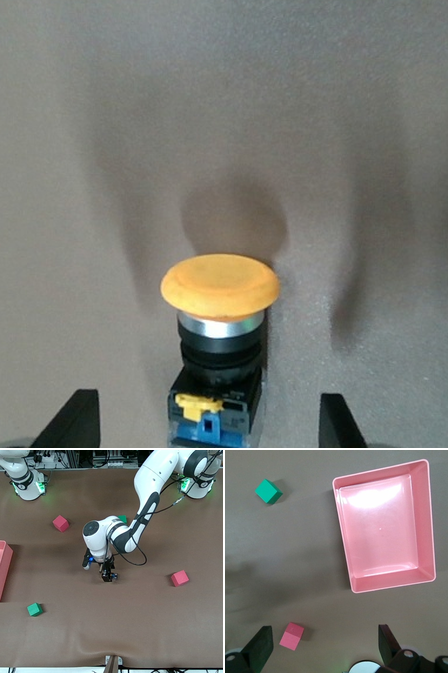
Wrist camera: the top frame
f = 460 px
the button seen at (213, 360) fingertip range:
3.5 cm
